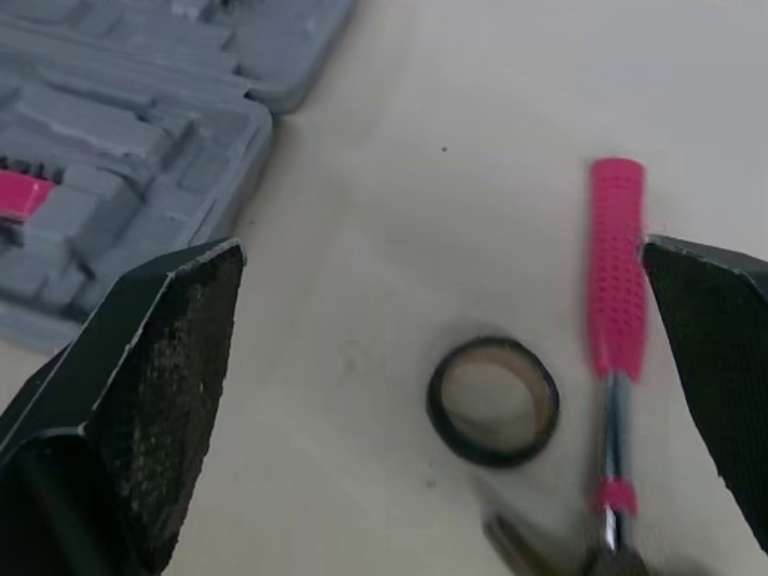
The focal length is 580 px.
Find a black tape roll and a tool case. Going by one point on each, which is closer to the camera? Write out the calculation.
Black tape roll: at (505, 353), depth ≈ 19.8 cm
Tool case: at (111, 48), depth ≈ 27.2 cm
Comparison: 19.8 < 27.2
Closer to the camera: black tape roll
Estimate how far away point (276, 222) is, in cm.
22.4
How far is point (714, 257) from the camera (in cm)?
8.1
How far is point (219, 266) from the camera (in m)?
0.089
